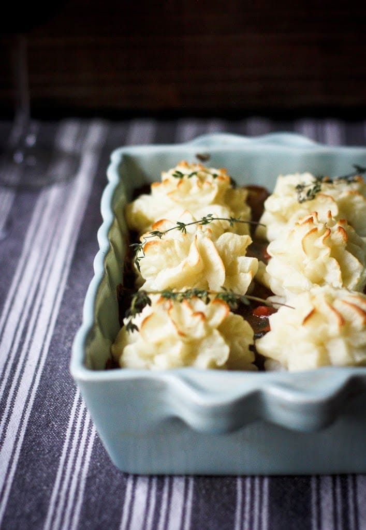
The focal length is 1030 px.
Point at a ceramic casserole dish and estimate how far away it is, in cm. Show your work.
Pixel: (211, 396)
Edges: (179, 144), (235, 472)
Apparent size = sqrt((235 - 179)**2 + (472 - 144)**2) = 333 px
Real size ~ 16.5 cm
Depth = focal length * real size / apparent size = 1030 * 16.5 / 333 = 51.0 cm
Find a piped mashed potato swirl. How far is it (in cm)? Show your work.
Pixel: (186, 337)
Edges: (115, 339), (252, 336)
Apparent size = sqrt((252 - 115)**2 + (339 - 336)**2) = 137 px
Real size ~ 6.8 cm
Depth = focal length * real size / apparent size = 1030 * 6.8 / 137 = 51.1 cm
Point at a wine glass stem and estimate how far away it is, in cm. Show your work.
Pixel: (20, 90)
Edges: (18, 145), (22, 33)
Apparent size = sqrt((22 - 18)**2 + (145 - 33)**2) = 112 px
Real size ~ 9.1 cm
Depth = focal length * real size / apparent size = 1030 * 9.1 / 112 = 83.7 cm
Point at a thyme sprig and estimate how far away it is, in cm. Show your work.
Pixel: (188, 295)
Edges: (131, 305), (290, 306)
Apparent size = sqrt((290 - 131)**2 + (306 - 305)**2) = 159 px
Real size ~ 8.2 cm
Depth = focal length * real size / apparent size = 1030 * 8.2 / 159 = 53.1 cm
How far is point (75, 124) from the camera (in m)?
0.925
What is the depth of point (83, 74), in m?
0.943
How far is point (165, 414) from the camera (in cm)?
49.4
